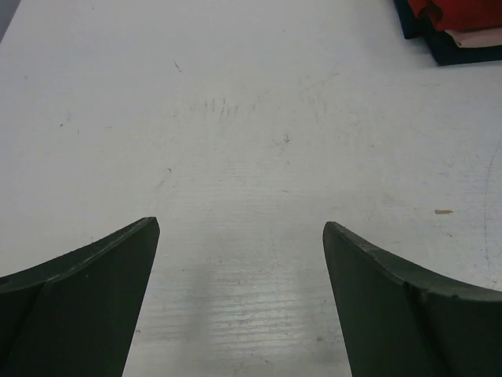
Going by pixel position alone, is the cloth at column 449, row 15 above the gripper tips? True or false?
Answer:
true
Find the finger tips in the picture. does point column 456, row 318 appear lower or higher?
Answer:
lower
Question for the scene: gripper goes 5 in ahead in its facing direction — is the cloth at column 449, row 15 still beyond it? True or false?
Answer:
true
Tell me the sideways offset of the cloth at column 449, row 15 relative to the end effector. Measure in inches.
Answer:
6.2 in right
